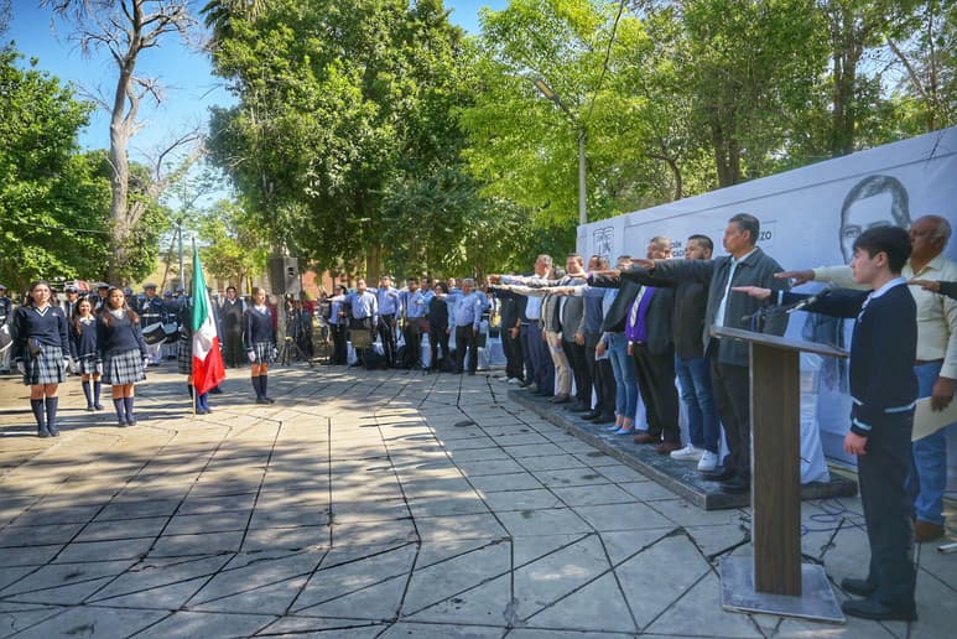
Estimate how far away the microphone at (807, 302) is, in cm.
351.6
